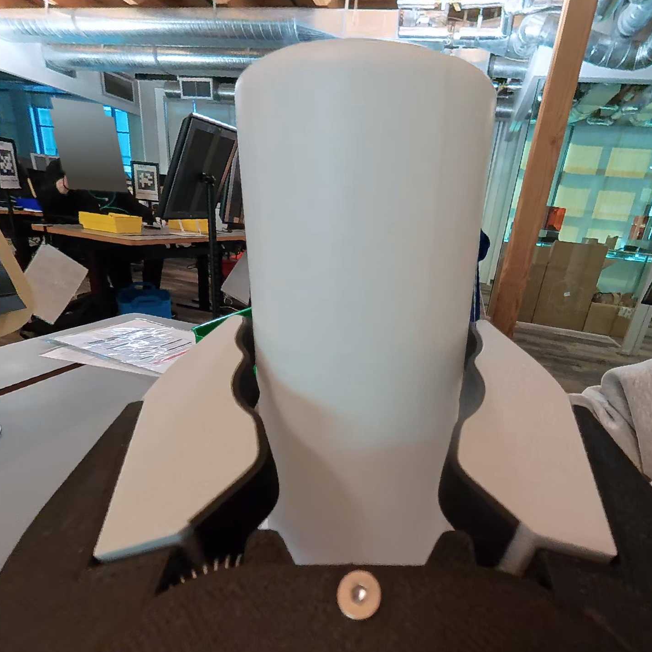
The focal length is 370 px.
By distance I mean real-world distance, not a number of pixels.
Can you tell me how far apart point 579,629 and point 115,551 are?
69 mm

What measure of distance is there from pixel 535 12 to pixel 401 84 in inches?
178.02

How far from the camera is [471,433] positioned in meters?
0.075

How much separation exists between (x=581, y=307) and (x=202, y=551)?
4.833 meters

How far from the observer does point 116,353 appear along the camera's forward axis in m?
0.712

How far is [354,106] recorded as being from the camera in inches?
3.21

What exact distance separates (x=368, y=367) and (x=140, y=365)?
65.7cm

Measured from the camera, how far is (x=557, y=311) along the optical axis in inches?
156.63

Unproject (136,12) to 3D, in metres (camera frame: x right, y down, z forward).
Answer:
(-2.271, -3.816, 5.001)

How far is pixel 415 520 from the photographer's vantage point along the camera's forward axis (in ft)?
0.390

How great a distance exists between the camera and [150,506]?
6.8cm

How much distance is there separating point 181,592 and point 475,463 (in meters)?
0.053

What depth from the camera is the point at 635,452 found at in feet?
0.990

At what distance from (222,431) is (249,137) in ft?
0.234

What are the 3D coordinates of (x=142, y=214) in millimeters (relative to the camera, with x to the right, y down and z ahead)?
(-1407, -858, 3099)

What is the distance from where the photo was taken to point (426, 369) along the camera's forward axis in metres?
0.103

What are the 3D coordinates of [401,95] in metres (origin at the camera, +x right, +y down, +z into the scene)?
(0.017, -0.049, 0.080)

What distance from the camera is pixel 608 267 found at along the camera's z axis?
13.668ft
